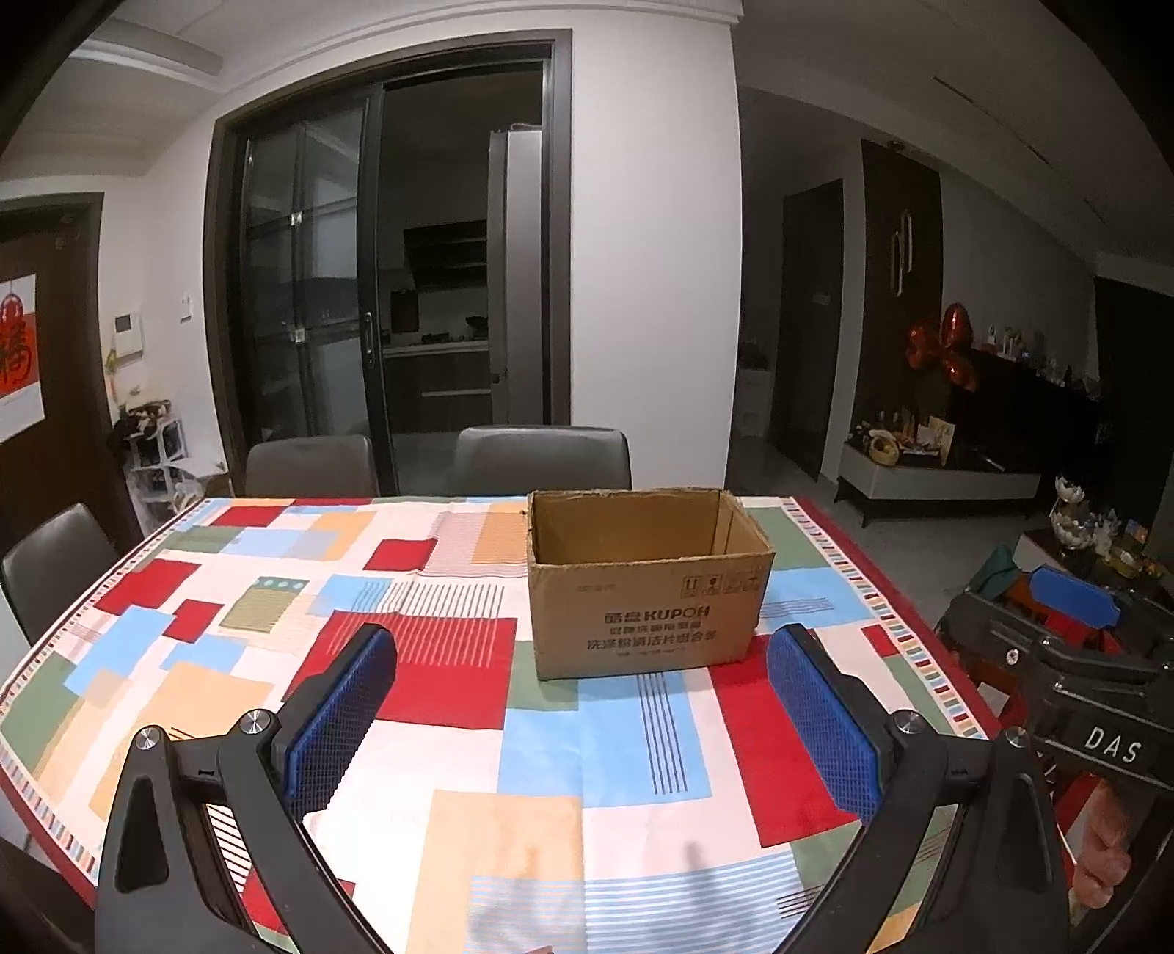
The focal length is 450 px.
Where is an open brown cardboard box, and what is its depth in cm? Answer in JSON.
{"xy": [646, 588], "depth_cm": 40.0}
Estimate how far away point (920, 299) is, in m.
1.974
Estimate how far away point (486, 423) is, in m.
3.598
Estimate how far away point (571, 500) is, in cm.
51.7
